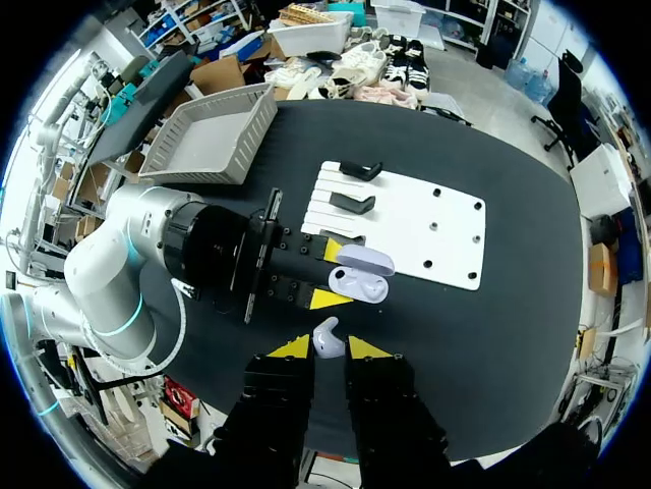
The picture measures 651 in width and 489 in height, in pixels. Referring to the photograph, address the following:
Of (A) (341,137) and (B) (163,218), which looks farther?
(A) (341,137)

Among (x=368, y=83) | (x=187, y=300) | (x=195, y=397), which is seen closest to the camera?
(x=187, y=300)

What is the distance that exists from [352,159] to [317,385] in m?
0.387

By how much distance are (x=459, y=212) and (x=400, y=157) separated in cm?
14.3

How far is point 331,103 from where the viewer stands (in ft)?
1.289

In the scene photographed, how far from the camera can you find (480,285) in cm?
28.6

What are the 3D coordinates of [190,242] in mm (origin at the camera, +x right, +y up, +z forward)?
(-95, 9, 125)

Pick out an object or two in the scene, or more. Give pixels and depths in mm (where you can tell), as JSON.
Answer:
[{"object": "white board", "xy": [437, 225], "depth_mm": 305}, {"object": "white earbud", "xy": [326, 334]}, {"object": "open lavender case", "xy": [363, 276], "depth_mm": 172}]

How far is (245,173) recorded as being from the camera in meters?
0.376

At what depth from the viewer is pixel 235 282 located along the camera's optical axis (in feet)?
0.623

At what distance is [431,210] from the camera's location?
0.310 metres

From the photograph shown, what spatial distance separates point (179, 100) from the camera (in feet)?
2.707

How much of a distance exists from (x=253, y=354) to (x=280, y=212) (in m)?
0.247

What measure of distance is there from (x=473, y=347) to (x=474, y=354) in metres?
0.012

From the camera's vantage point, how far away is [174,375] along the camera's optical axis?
331mm

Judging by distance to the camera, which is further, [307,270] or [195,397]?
[195,397]

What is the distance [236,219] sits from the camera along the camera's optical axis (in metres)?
0.176

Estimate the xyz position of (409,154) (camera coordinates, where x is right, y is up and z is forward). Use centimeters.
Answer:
(14.5, 18.6, 34.3)
